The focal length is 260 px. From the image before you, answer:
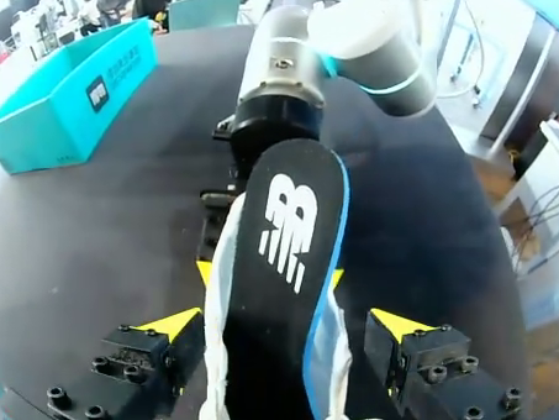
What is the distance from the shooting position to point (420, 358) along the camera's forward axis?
0.189 ft

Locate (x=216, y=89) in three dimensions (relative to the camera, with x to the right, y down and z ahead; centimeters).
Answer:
(-12.0, -22.8, 44.9)

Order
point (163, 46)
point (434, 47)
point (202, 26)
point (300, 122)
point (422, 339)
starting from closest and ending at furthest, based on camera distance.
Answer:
point (422, 339)
point (300, 122)
point (434, 47)
point (163, 46)
point (202, 26)

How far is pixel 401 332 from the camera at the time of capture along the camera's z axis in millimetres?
74

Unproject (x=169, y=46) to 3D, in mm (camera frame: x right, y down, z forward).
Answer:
(-333, -490, 622)

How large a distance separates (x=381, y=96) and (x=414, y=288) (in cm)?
22.9

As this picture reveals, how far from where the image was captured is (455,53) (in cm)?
212.0

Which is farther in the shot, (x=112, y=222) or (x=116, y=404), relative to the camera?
(x=112, y=222)

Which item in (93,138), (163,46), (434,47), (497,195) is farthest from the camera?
(497,195)

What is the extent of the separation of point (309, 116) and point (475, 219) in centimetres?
28.6

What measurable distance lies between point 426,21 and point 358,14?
5.60 inches

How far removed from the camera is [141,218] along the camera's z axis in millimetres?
289

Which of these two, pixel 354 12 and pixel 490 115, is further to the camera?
pixel 490 115

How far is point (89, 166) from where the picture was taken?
0.342 metres

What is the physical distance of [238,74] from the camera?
1.585 ft

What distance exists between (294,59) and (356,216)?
187mm

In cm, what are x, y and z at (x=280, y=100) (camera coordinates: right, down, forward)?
(0.1, -7.6, 17.2)

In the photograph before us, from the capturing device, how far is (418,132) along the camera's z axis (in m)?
0.385

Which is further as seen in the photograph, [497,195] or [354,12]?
[497,195]

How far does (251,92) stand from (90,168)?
0.299 m

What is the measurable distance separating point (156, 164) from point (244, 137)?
0.219 m

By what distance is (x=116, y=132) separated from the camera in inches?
15.19

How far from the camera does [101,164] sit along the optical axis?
342 millimetres
